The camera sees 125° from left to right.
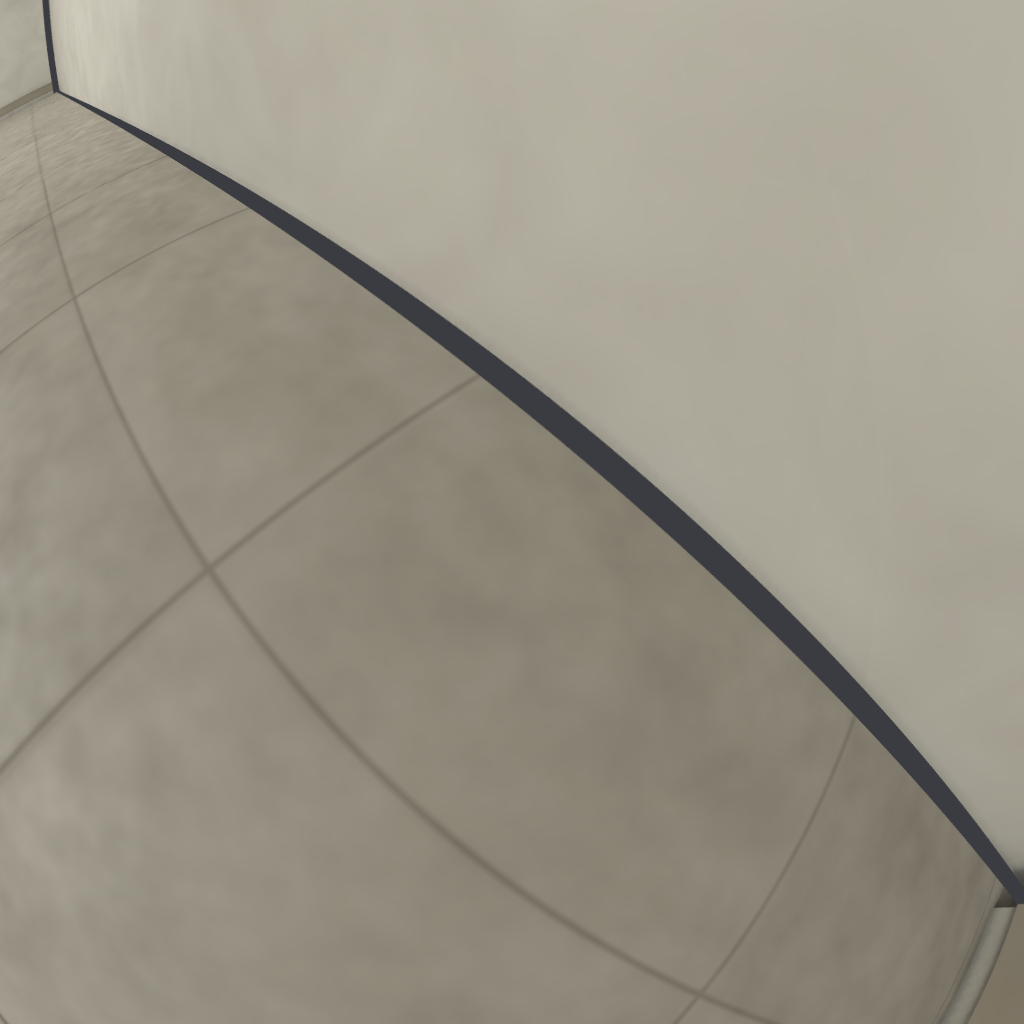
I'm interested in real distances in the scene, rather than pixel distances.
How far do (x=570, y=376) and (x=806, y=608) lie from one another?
363 mm

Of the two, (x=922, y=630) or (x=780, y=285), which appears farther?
(x=922, y=630)

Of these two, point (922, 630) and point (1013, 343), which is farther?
point (922, 630)

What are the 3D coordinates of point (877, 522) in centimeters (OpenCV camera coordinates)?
(31.9, 0.9, 32.2)

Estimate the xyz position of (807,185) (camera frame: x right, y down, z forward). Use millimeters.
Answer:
(196, -216, 213)

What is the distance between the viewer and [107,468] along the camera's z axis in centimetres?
36.3

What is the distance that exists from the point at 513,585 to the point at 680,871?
305mm

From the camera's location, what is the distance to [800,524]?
386mm

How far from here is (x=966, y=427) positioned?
0.22 m

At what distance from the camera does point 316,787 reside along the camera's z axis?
291mm

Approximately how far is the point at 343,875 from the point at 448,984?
0.413 ft

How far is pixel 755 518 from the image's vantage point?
0.42 m

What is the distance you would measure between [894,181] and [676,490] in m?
0.36

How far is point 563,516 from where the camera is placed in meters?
0.45

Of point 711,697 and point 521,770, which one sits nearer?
point 521,770

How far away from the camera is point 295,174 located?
1.808ft

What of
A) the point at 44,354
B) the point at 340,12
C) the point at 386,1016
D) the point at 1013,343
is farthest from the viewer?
the point at 44,354

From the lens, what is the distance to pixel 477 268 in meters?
0.47

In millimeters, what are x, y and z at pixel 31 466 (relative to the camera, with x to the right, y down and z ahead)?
(-556, -53, 335)

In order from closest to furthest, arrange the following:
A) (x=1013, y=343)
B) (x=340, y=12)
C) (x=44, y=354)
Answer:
(x=1013, y=343)
(x=340, y=12)
(x=44, y=354)

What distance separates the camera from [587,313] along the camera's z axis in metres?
0.41

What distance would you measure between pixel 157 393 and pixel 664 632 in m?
0.60

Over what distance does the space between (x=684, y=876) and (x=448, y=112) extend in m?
0.75
